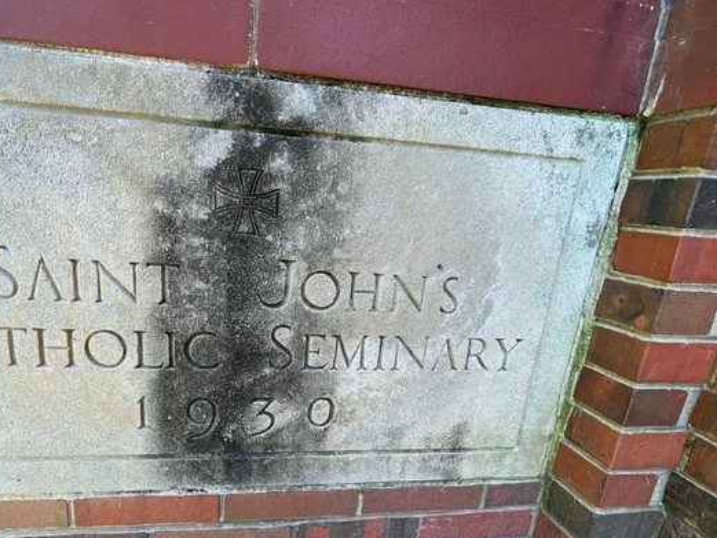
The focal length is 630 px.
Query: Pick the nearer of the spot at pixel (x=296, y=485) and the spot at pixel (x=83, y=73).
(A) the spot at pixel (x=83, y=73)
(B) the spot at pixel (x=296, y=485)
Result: A
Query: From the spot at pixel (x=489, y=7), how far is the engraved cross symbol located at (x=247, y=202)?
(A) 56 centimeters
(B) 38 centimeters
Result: B
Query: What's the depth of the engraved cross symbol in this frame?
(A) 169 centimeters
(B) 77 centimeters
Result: B
